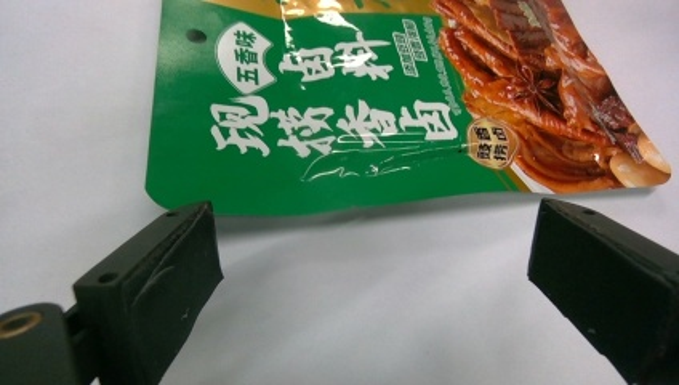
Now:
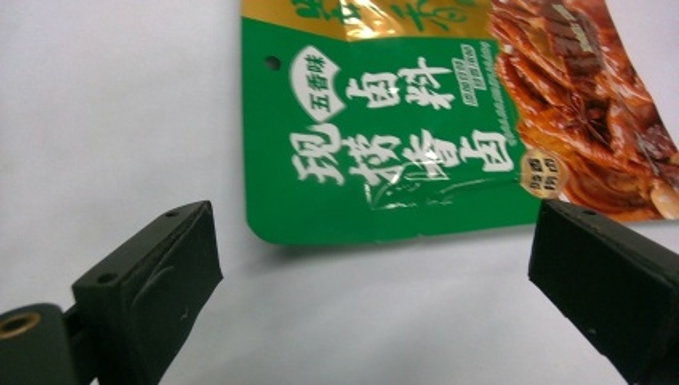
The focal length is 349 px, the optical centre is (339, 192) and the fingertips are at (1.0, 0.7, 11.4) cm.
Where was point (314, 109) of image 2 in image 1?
[241, 82]
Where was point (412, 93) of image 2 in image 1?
[348, 66]
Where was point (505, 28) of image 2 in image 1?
[448, 4]
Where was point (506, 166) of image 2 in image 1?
[450, 134]
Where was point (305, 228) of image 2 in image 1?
[219, 199]
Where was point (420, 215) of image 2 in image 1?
[355, 186]
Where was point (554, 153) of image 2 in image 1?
[503, 122]
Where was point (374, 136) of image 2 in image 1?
[307, 108]
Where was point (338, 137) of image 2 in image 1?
[266, 109]
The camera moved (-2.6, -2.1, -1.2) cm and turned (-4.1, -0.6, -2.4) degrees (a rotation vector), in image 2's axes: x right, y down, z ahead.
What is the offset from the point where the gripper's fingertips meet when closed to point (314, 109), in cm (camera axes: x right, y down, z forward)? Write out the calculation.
Match in image 1: (241, 82)
Lens distortion: small
With the camera's turn undone = (241, 82) rotated by (4.1, 0.6, 2.4) degrees = (248, 50)
Shift in x = 248 - 314 = -66 px
Pixels from centre = 248 - 339 = -91 px
Depth = (focal length * move right - pixels from centre * move ahead) / shift = (349 * (-2.6) - (-91) * (-1.2)) / (-66) = (-907.4 - 109.2) / (-66) = -1016.6 / (-66) = 15.4 cm
Right of the camera = (x - centre x) * depth / focal length = (314 - 339) * 15.4 / 349 = -1.1 cm
Down from the camera = (y - centre y) * depth / focal length = (109 - 192) * 15.4 / 349 = -3.7 cm
Offset = (right, down, depth) - fingertips = (-1.1, -3.7, 15.4) - (1.0, 0.7, 11.4) = (-2.1, -4.4, 4.0) cm
Between the fingers? no
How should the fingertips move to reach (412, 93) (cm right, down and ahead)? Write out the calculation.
Match in image 1: (348, 66)
Lens distortion: small
With the camera's turn undone = (348, 66) rotated by (4.1, 0.6, 2.4) degrees = (358, 38)
Shift in y = 38 - 93 = -55 px
Pixels from centre = 38 - 192 = -154 px
Depth = (focal length * move down - pixels from centre * move ahead) / shift = (349 * (-2.1) - (-154) * (-1.2)) / (-55) = (-732.9 - 184.8) / (-55) = -917.7 / (-55) = 16.7 cm
Right of the camera = (x - centre x) * depth / focal length = (412 - 339) * 16.7 / 349 = 3.5 cm
Down from the camera = (y - centre y) * depth / focal length = (93 - 192) * 16.7 / 349 = -4.7 cm
Offset = (right, down, depth) - fingertips = (3.5, -4.7, 16.7) - (1.0, 0.7, 11.4) = (2.5, -5.4, 5.3) cm
Between the fingers? no
